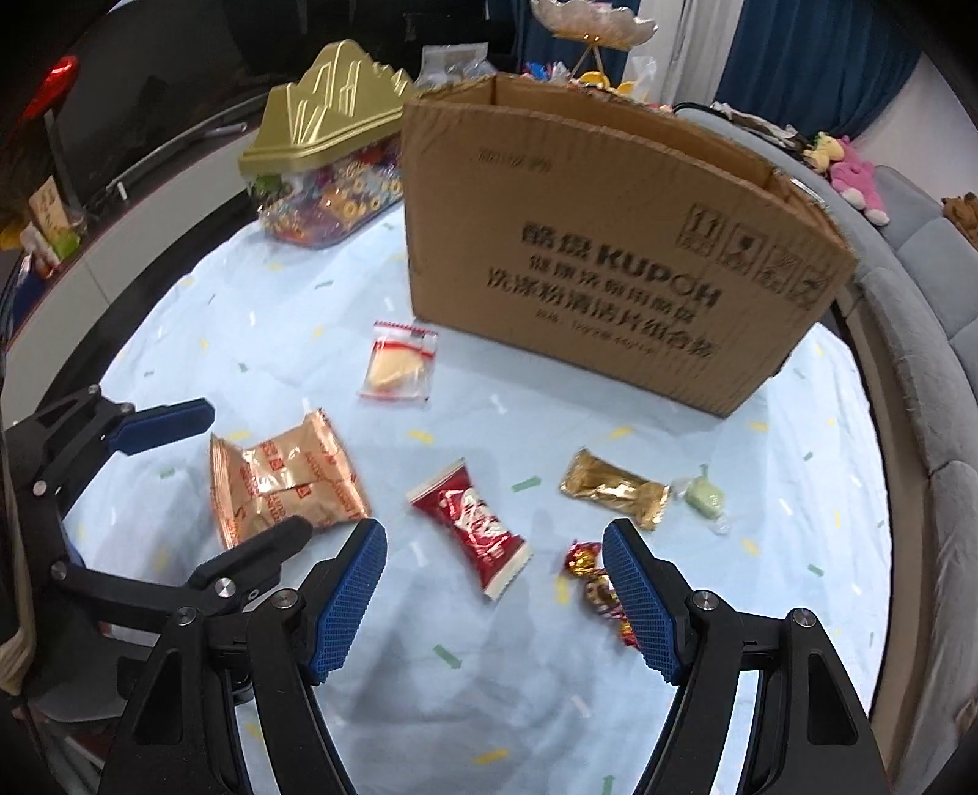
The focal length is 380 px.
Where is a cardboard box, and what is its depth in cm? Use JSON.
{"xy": [592, 230], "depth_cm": 15.5}
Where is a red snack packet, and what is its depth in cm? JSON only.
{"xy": [497, 553], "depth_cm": 16.3}
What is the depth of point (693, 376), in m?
0.208
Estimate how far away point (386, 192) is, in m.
0.321
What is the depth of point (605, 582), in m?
0.158
